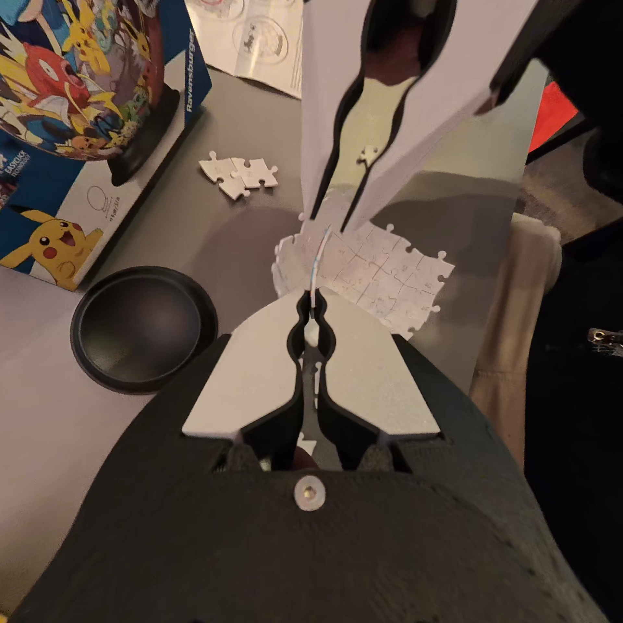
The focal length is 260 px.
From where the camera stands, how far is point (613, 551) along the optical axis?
0.649ft

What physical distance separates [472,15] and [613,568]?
1.171 feet

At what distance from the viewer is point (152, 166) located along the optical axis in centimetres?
18.5

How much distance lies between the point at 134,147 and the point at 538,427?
0.401 m

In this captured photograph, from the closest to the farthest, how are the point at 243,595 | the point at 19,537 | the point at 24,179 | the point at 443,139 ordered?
the point at 243,595 < the point at 24,179 < the point at 19,537 < the point at 443,139

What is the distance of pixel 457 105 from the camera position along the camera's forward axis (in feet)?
0.278

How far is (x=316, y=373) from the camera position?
21.3 centimetres

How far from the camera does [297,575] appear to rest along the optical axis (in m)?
0.040

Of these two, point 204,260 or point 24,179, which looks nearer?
point 24,179

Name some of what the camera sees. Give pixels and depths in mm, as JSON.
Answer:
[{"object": "instruction sheet", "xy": [256, 40], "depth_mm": 240}, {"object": "black round stand", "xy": [141, 328], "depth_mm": 175}, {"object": "colourful puzzle box", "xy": [84, 118], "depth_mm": 137}]

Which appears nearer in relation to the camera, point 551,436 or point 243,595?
point 243,595

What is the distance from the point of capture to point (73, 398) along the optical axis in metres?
0.170

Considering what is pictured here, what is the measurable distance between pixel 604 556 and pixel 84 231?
1.438 ft

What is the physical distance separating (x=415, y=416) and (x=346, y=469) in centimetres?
17.4

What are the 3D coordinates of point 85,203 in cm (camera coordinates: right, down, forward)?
(-13.2, -6.3, 15.3)

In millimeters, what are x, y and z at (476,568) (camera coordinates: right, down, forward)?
(25, 40, 40)

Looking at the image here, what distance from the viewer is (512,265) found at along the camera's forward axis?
301 millimetres

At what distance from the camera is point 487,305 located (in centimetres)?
27.3
